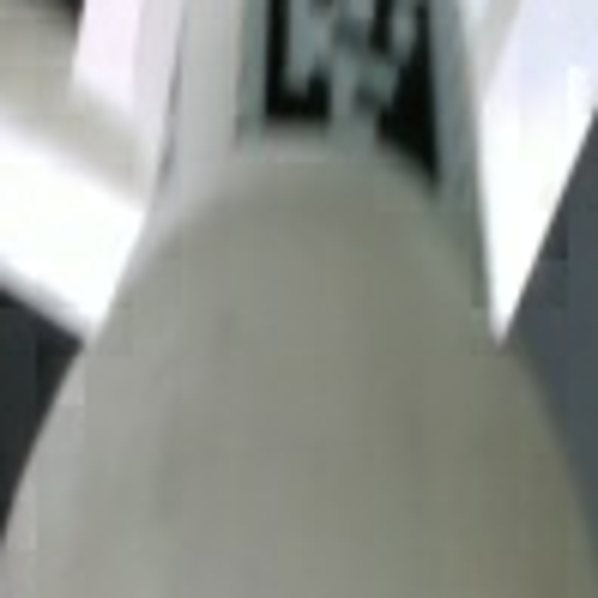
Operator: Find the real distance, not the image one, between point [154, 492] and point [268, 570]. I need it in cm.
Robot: Approximately 1.1 cm
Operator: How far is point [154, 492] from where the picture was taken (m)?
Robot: Approximately 0.076 m
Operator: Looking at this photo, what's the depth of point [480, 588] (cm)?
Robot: Approximately 7.4 cm
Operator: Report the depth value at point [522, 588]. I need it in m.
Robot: Approximately 0.076 m
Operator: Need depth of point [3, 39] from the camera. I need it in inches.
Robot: Approximately 7.8 in
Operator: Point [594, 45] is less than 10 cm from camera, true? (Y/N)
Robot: N
